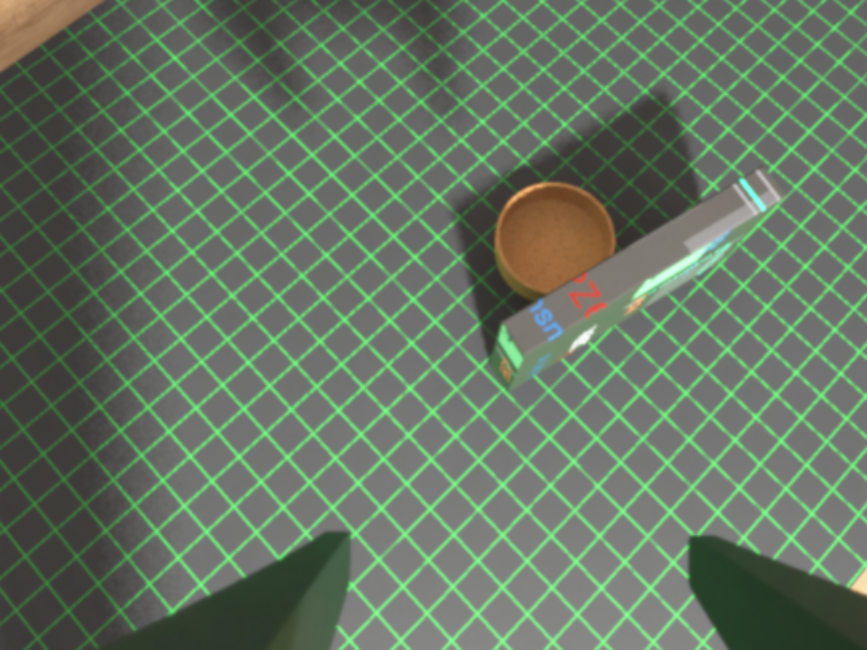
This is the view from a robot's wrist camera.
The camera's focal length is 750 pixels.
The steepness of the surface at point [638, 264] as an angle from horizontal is 0 deg.
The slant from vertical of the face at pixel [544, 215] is 90 deg.
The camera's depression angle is 75 deg.
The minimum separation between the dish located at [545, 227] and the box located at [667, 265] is 5 mm.
